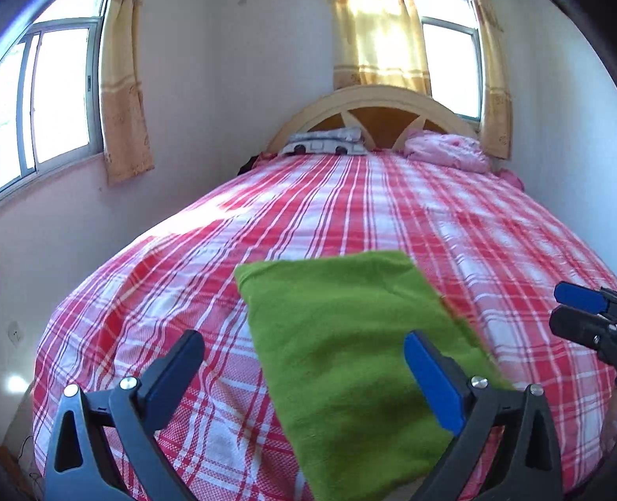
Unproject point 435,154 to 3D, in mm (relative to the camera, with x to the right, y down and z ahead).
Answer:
(797, -613, 1278)

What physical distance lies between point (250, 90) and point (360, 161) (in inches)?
50.83

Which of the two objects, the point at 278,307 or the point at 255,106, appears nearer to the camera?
the point at 278,307

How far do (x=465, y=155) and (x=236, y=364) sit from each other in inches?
63.82

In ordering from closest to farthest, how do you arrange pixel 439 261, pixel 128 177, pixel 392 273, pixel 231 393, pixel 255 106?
pixel 231 393 < pixel 392 273 < pixel 439 261 < pixel 128 177 < pixel 255 106

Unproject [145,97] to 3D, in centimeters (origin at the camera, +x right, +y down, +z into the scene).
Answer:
(-101.7, -99.0, 102.7)

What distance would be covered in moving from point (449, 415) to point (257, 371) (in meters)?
0.195

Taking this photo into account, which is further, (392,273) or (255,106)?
(255,106)

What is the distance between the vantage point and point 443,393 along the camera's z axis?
67 millimetres

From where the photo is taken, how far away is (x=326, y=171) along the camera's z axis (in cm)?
104.9

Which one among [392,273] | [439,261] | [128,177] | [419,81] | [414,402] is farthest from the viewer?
[419,81]

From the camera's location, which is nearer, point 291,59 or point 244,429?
point 244,429

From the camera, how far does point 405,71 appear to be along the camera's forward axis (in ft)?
4.610

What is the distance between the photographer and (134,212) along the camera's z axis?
3.829 feet

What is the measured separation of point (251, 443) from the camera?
5.69 inches

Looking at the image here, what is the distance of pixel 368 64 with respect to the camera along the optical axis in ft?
4.657

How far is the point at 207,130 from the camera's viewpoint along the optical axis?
5.677 ft

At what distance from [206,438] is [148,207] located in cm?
151.1

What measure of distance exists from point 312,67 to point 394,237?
5.983 feet

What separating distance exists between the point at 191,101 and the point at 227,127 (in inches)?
19.62

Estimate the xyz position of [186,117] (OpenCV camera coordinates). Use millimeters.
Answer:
(-909, -1026, 1453)

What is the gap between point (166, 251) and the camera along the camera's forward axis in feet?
1.448

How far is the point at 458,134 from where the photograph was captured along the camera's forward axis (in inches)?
58.17
